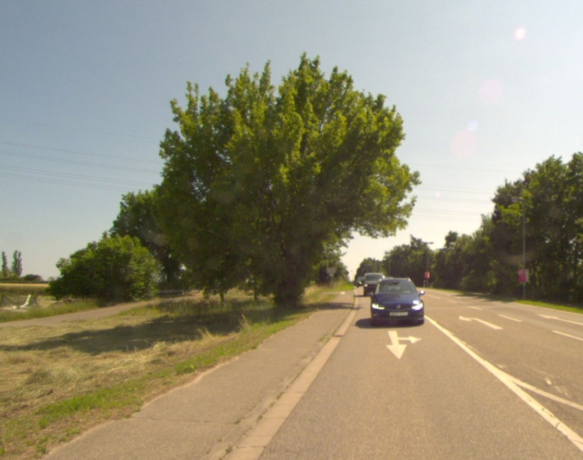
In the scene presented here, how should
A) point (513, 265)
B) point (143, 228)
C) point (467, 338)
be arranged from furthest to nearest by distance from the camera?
point (143, 228) → point (513, 265) → point (467, 338)

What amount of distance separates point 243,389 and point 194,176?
19.1 meters

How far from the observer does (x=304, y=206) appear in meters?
22.4

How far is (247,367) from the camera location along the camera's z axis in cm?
899

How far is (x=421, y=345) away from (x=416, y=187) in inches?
714

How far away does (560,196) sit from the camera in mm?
29848

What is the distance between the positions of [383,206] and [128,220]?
37016 millimetres

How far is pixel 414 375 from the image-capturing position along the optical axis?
7668 millimetres

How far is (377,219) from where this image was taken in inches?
1036

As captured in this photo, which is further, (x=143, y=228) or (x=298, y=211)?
(x=143, y=228)

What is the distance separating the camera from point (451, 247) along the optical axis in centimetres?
7445

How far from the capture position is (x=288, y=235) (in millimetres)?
22919

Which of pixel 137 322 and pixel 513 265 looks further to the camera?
pixel 513 265

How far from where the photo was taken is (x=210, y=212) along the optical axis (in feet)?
92.3

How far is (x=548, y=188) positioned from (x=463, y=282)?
3160cm

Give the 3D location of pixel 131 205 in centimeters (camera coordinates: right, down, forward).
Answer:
(-1609, -226, 5618)

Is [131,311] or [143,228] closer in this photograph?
[131,311]

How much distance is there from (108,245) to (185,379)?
4197cm

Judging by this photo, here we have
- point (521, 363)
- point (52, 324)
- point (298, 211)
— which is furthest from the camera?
point (52, 324)

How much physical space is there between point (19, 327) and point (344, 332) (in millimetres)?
24304

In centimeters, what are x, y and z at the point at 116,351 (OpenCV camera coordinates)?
(-622, 460, 1907)

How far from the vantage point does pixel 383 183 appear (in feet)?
96.3

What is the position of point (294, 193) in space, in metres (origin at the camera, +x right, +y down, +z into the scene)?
(0.43, -1.79, 25.06)
